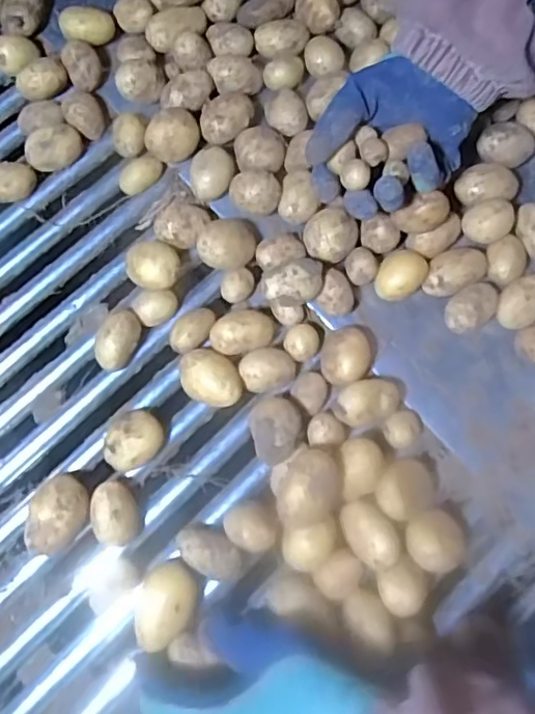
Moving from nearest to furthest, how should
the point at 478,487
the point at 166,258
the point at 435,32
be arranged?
the point at 435,32 → the point at 166,258 → the point at 478,487

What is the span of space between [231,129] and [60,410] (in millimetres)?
254

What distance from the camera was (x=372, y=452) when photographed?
0.435 meters

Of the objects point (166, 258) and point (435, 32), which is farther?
point (166, 258)

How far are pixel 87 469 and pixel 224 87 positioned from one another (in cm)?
31.9

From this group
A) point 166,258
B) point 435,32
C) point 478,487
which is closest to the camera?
point 435,32

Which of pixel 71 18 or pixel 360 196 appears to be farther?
pixel 71 18

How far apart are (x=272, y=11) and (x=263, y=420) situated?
1.120 feet

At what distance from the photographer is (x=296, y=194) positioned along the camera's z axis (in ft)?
1.508

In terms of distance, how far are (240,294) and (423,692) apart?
0.256m

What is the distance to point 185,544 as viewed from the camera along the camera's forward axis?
0.438m

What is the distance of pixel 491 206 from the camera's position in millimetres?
457

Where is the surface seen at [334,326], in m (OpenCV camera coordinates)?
(0.050, -0.028, 0.475)

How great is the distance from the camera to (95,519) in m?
0.431

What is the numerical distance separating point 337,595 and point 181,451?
13.7 centimetres

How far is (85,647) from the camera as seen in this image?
0.453 m

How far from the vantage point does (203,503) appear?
0.466m

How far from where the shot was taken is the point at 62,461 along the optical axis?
1.508 feet

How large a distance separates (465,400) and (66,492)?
0.293 m

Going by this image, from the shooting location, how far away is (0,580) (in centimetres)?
45.0

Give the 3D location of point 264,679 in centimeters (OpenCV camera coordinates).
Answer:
(-0.4, 16.7, 37.9)

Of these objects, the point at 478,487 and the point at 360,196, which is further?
the point at 478,487

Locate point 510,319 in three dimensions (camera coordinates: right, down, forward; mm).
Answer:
(179, -34, 469)
